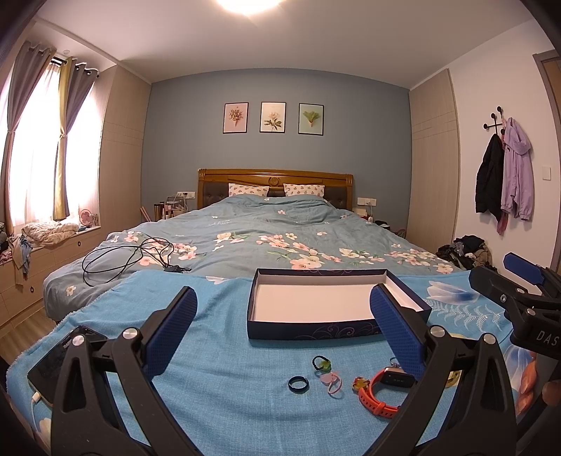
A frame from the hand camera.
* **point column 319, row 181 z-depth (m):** 2.4
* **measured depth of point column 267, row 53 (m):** 1.8
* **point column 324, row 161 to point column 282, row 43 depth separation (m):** 0.8
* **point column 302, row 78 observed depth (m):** 2.2
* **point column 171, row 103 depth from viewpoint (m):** 2.2
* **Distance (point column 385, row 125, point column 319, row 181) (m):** 1.2
